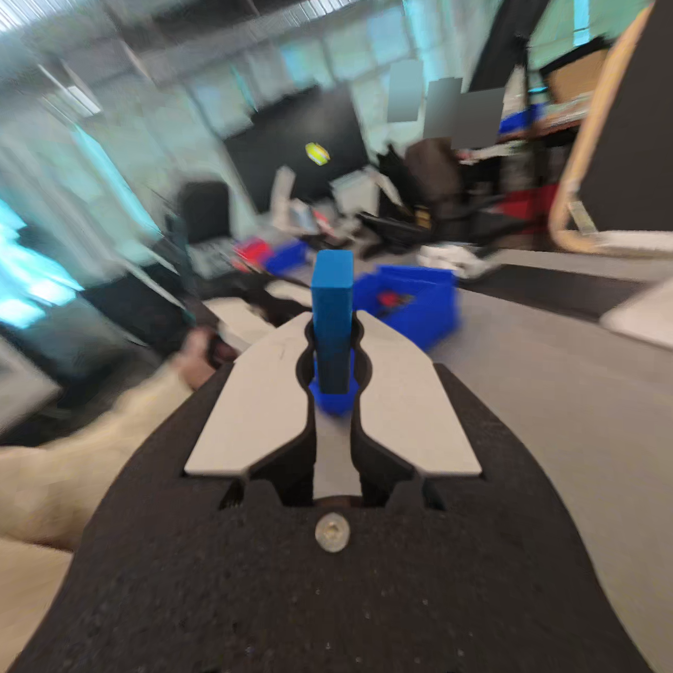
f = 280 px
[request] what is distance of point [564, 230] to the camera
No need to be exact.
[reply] 34 cm
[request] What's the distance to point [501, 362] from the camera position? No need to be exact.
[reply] 39 cm
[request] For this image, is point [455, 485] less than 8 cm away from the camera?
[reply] Yes
